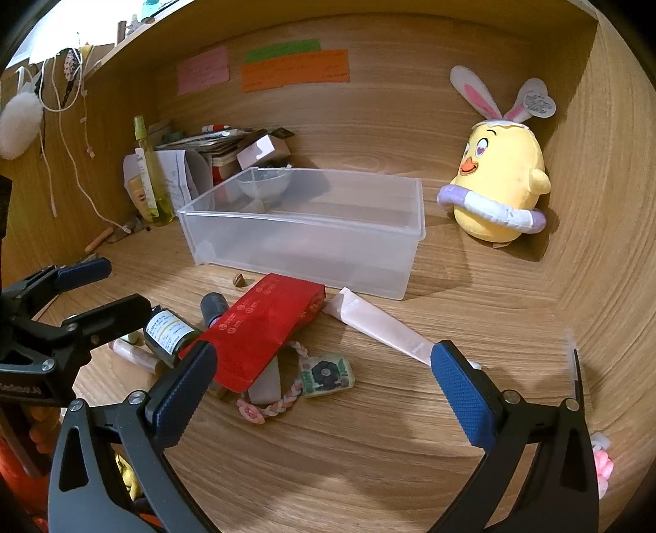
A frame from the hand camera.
(1) what depth is the counter near (410,451) at
Use millimeters.
Solution: ~125 millimetres
(2) How far is the small green packet near (326,375) from the spot at (383,159) (millimeters)?
Solution: ~378 millimetres
(3) How far apart are the counter near (410,451) and the spot at (137,258) in real space, point to point (millimeters)?
Solution: ~427 millimetres
(4) How far back from the lens is the small green packet near (326,375) (millimeters)?
Solution: ~161 millimetres
(5) Estimate the distance from the camera to the spot at (529,184). Use millimeters.
Solution: ~209 millimetres
